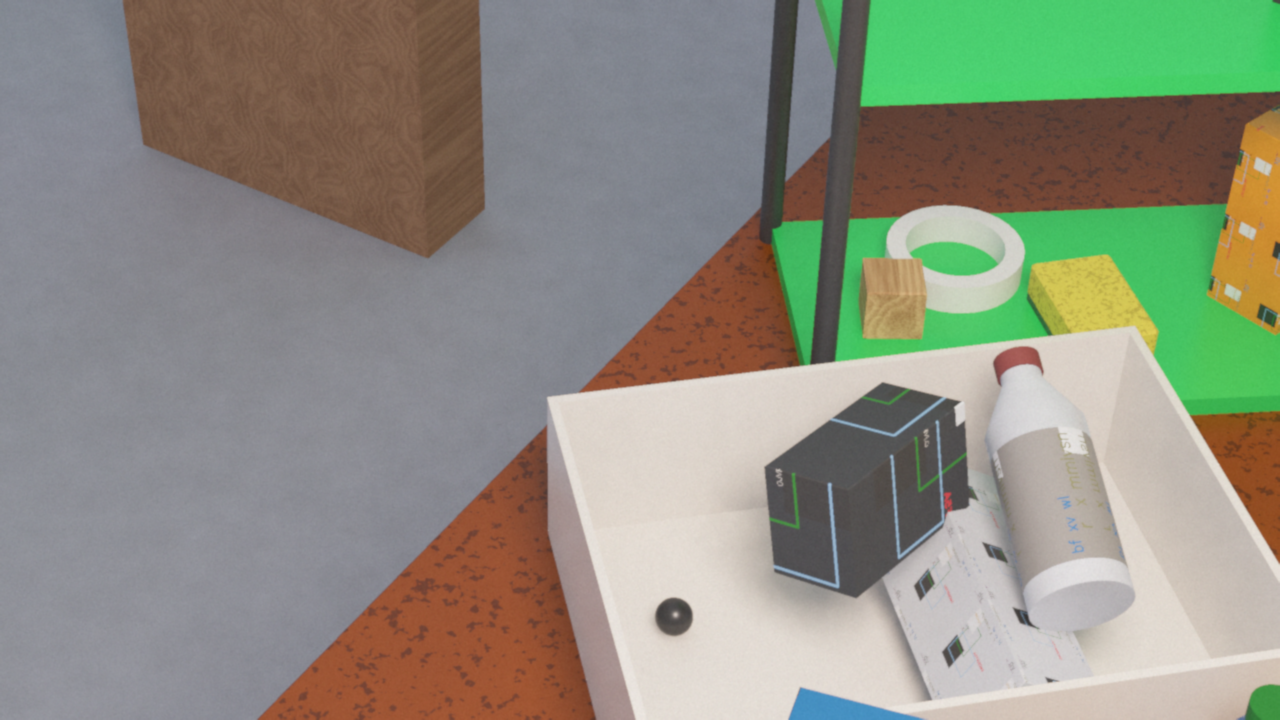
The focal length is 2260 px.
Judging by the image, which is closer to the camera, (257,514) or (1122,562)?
(1122,562)

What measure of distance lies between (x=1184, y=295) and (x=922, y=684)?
454 millimetres

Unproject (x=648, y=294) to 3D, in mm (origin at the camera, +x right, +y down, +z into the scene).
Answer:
(12, -92, 3176)

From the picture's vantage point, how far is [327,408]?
2.97 meters

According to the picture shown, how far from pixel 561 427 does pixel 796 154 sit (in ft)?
6.82

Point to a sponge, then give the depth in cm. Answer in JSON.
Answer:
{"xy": [1086, 298], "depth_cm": 165.4}

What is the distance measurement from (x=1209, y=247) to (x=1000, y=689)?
1.892 feet

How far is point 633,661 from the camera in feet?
4.69

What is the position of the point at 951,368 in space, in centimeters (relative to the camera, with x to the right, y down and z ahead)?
(20.6, 0.6, 149.6)

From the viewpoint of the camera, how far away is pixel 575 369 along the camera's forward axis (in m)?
3.05

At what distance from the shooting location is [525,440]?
293.3 centimetres

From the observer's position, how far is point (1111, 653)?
1444 millimetres

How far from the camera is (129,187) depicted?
3.35 metres

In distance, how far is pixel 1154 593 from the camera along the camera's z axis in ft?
4.88

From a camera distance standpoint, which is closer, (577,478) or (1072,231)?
(577,478)

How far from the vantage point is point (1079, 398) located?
153.9 centimetres

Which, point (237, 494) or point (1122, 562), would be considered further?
point (237, 494)

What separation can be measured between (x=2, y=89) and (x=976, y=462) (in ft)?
7.84

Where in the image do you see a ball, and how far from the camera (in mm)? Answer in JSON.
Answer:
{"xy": [674, 616], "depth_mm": 1431}
